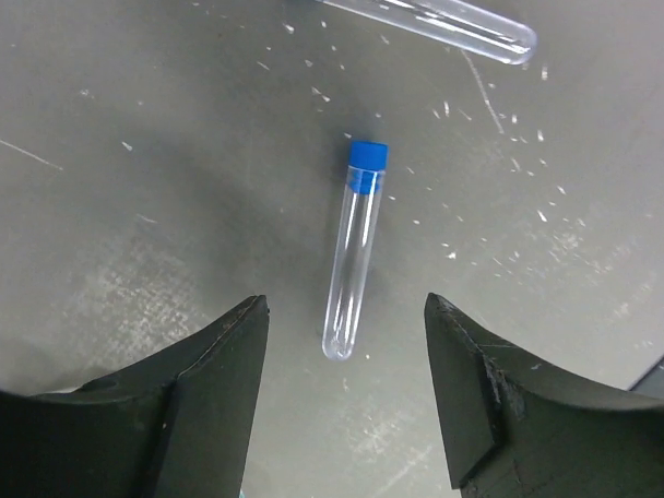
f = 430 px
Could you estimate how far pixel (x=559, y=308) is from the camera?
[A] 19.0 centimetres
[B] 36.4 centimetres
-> [A]
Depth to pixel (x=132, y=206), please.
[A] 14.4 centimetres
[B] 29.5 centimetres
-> [A]
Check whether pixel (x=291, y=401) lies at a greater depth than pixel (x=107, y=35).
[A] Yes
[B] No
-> [A]
